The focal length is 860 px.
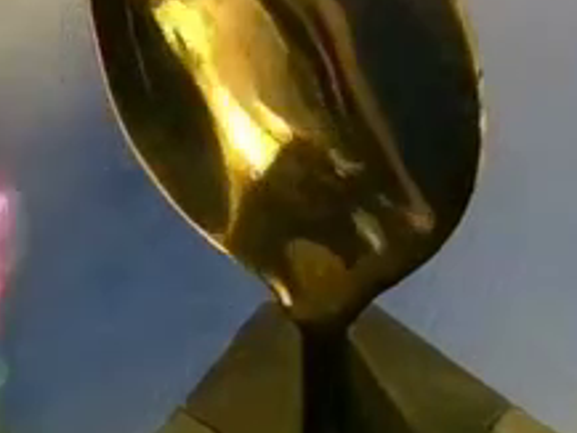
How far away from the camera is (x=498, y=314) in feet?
0.457

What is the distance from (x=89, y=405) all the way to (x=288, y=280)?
0.142 ft

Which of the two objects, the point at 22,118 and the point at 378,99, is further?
the point at 22,118

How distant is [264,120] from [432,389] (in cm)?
3.5

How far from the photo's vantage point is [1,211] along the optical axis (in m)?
0.118

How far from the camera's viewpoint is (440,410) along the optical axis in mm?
75

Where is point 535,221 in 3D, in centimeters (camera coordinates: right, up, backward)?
(3.9, -0.1, -13.9)

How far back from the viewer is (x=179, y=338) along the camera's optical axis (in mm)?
127

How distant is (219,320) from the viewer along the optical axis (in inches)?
5.03

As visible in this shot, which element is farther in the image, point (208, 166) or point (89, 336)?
point (89, 336)

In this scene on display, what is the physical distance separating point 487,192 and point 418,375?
0.060m

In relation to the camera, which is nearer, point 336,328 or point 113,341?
point 336,328

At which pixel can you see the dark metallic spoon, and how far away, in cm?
(283, 38), 9.5 cm

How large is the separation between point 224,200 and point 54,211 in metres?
0.033

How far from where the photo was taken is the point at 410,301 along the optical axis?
0.445 feet

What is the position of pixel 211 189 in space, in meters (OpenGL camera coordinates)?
(-0.009, 0.003, -0.100)

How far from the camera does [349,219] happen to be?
3.84 inches

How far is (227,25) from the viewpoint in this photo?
0.096 metres
